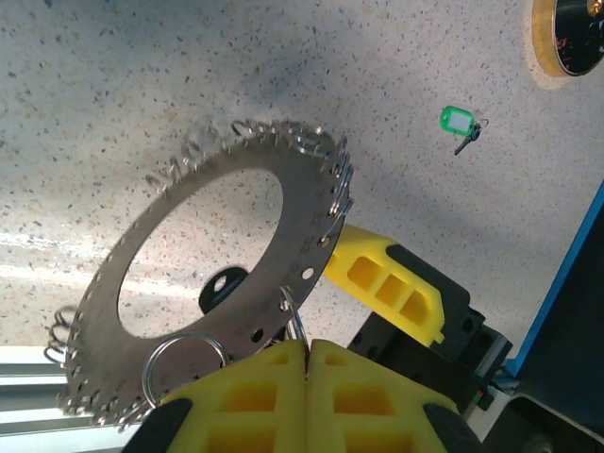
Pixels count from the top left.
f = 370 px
### Guess how far the table located at (94, 94) is from the lens. I need it in m. Tell me briefly.
The camera is 0.200 m from the table located at (94, 94).

### Estimate how far from the lens the surface at (534, 122) is. I need it in m. Tell me briefly.
Depth: 0.430 m.

### Find which of the surface at (468, 239) and the surface at (25, 154) lies farther from the camera. Tell me briefly.
I think the surface at (468, 239).

### What is the distance between the camera and the surface at (57, 339) in m? Tell me briefly.
Around 0.230 m.

### Distance between the surface at (25, 154) and the table located at (94, 94) please
I need it in m. Tell me briefly.
That's roughly 0.048 m.

### Depth estimate for the surface at (25, 385), please. I need it in m. Tell me briefly.
It's 0.232 m away.

